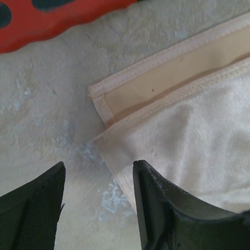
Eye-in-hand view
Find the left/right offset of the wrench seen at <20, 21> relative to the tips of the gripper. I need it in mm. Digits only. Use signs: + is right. -42
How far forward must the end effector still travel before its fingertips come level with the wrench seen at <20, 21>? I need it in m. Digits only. 0.040
